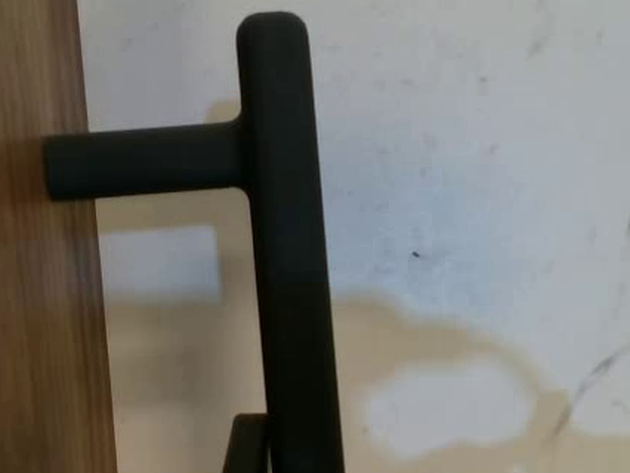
Which is the far one, the surface at x=87, y=37 or the black handle near x=287, y=269? -> surface at x=87, y=37
I'd like the distance from the camera to the surface at x=329, y=392. (in cm) Digits only. -> 17.7
How far is the surface at x=336, y=105 away from the black handle near x=287, y=269, in cm? Digits only. -> 9.1
In this picture, how far from the camera is the surface at x=394, y=416, in cm? Digits only. -> 24.9
